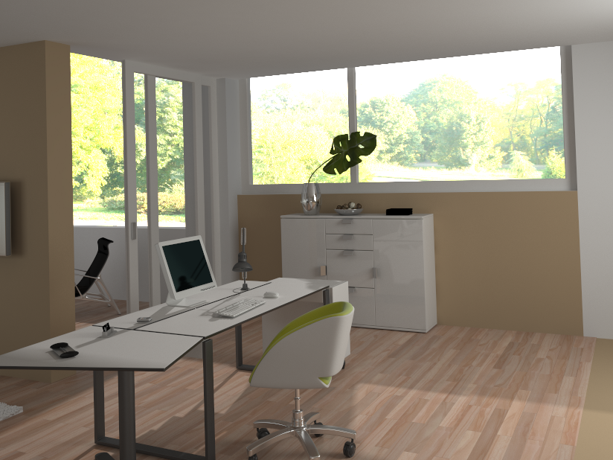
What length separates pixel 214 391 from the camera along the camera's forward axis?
485 centimetres

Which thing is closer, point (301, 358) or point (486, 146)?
point (301, 358)

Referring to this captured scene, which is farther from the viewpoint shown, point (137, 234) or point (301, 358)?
point (137, 234)

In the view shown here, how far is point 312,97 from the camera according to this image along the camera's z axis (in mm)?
7093

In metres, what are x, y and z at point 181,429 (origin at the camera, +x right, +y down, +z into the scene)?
(-0.77, 1.21, 4.18)

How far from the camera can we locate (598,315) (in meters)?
5.95

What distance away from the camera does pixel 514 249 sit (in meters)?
6.21

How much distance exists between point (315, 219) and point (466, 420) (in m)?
2.94

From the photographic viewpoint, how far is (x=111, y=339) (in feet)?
11.8

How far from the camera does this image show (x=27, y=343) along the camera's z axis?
5.25 meters

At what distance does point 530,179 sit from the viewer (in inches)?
243

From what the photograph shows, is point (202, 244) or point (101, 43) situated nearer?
point (202, 244)

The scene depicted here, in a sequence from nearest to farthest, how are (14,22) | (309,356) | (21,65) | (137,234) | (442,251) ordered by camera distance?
(309,356) < (14,22) < (21,65) < (137,234) < (442,251)

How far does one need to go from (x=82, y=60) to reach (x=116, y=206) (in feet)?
11.0

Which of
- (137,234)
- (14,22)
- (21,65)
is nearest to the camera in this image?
(14,22)

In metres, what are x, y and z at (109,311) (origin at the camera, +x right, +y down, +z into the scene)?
(-2.27, 0.93, 7.73)

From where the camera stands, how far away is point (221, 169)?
289 inches

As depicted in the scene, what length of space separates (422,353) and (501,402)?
3.97 feet

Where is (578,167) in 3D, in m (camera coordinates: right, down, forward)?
(2.45, -0.57, 5.87)

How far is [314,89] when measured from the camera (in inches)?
279

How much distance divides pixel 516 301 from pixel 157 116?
12.7ft

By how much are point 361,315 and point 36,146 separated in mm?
3371

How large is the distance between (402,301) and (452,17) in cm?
284
